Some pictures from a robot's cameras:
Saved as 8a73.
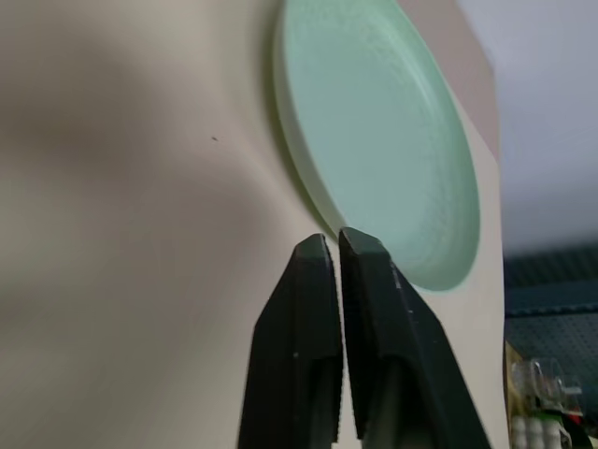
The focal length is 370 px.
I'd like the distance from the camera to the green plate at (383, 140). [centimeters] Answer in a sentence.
From the lens, the green plate at (383, 140) is about 22.3 centimeters away.

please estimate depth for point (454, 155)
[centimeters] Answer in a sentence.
The z-distance from the camera to point (454, 155) is 26.1 centimeters.

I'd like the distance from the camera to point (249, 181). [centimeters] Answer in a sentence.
The range from the camera to point (249, 181) is 15.3 centimeters.

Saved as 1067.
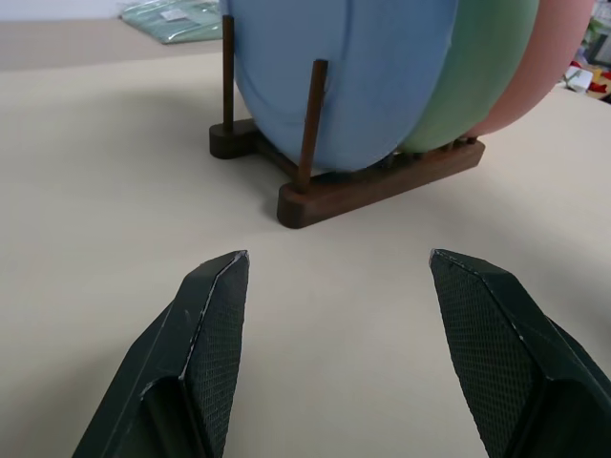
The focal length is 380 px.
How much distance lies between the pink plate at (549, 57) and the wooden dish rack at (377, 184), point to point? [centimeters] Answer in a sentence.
The actual distance between the pink plate at (549, 57) and the wooden dish rack at (377, 184) is close to 13.0 centimeters.

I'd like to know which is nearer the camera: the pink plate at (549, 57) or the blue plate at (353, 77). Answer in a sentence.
Between the pink plate at (549, 57) and the blue plate at (353, 77), the one that comes first in depth is the blue plate.

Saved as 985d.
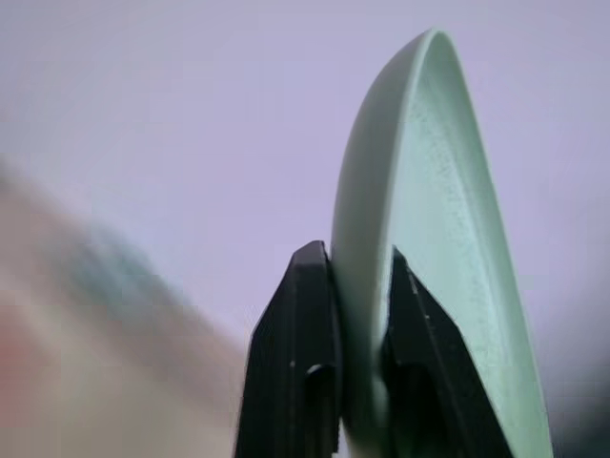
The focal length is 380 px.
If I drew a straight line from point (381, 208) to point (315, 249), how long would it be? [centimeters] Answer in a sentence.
The real-world distance between point (381, 208) and point (315, 249) is approximately 2.0 centimeters.

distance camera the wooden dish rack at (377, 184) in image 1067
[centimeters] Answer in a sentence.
The wooden dish rack at (377, 184) in image 1067 appears at a camera distance of 25.3 centimeters.

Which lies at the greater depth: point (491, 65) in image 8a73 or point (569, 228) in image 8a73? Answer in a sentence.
Of point (491, 65) in image 8a73 and point (569, 228) in image 8a73, the more remote from the camera is point (569, 228) in image 8a73.

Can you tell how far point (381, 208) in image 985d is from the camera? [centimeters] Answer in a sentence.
Judging by eye, point (381, 208) in image 985d is 6.8 centimeters from the camera.

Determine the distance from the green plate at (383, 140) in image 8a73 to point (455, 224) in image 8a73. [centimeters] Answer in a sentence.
The actual distance between the green plate at (383, 140) in image 8a73 and point (455, 224) in image 8a73 is close to 7.7 centimeters.

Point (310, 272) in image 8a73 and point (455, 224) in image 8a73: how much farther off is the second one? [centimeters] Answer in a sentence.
The depth of point (455, 224) in image 8a73 exceeds that of point (310, 272) in image 8a73 by 17.1 centimeters.

